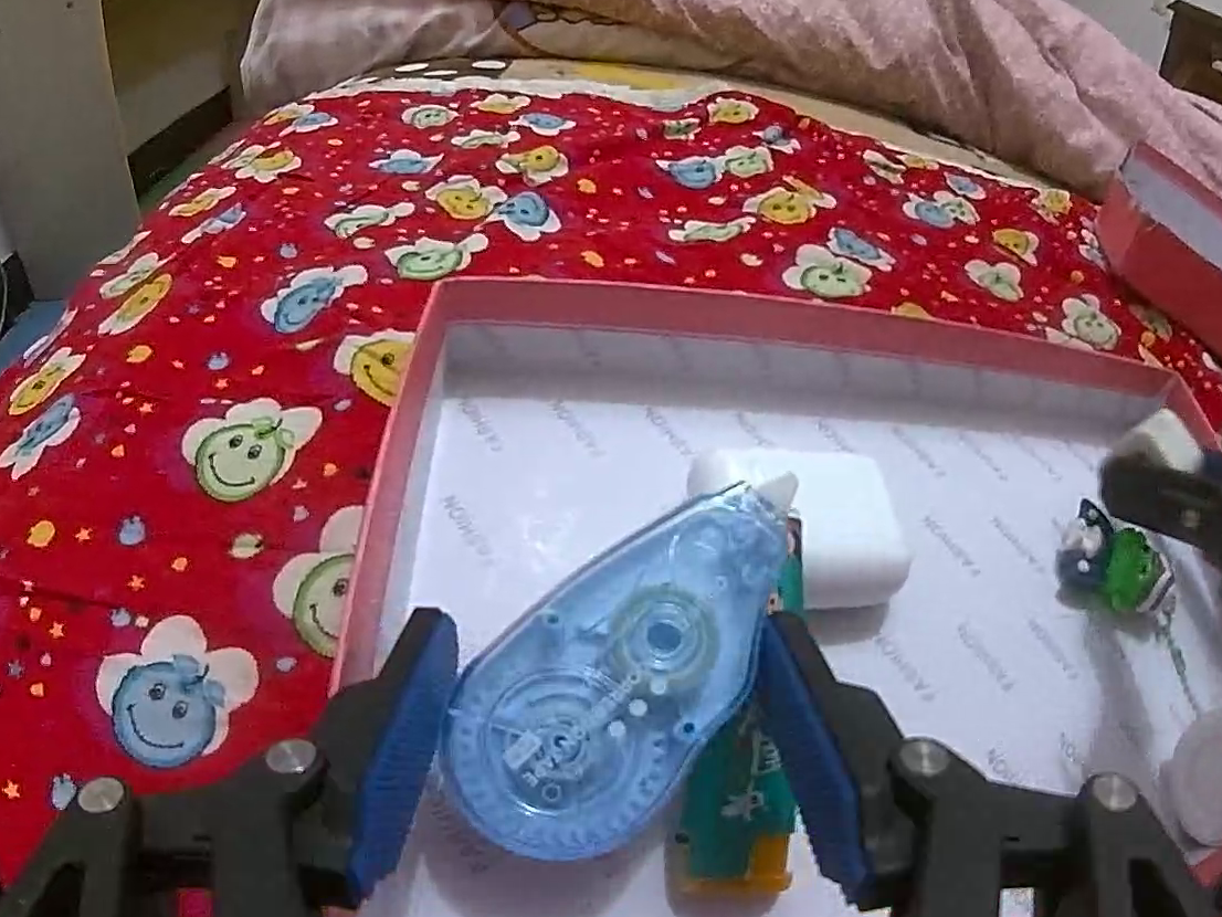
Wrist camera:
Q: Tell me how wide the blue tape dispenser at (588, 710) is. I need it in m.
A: About 0.04 m.
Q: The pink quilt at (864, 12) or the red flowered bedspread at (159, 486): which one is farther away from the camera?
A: The pink quilt.
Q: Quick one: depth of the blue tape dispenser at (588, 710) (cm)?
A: About 11 cm.
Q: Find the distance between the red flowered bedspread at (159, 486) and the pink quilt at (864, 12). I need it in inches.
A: About 27 in.
